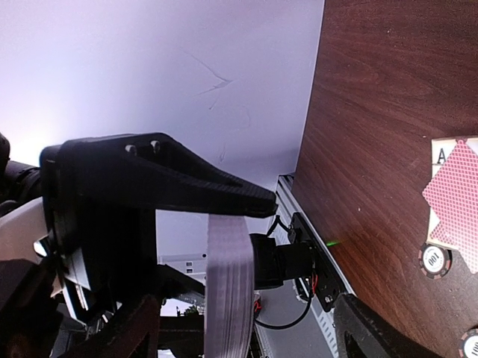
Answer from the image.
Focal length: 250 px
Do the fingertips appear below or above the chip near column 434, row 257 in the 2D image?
Below.
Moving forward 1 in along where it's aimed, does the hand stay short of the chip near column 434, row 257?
Yes.
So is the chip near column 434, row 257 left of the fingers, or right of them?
Right.
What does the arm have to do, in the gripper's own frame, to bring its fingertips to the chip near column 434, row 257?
7.1 in to the right; 2.3 in down; 3.0 in forward.
